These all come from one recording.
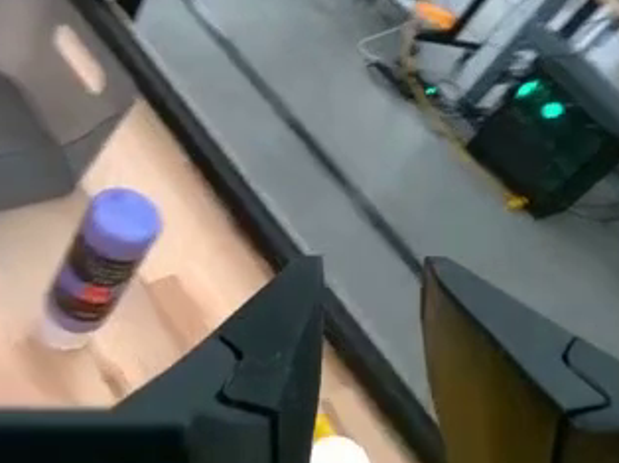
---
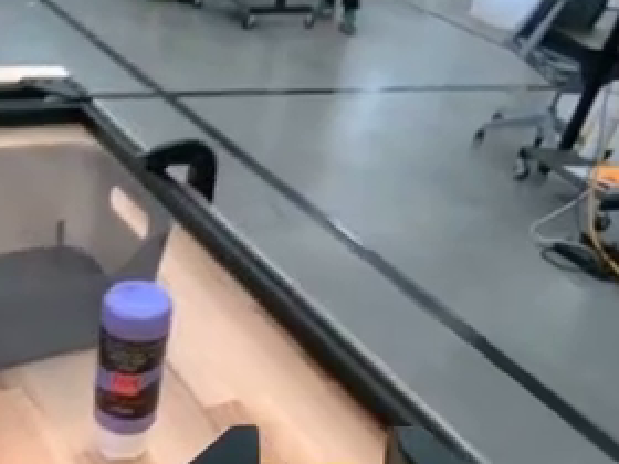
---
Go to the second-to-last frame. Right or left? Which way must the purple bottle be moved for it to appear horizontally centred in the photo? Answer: Right.
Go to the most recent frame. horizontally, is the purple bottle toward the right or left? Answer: Left.
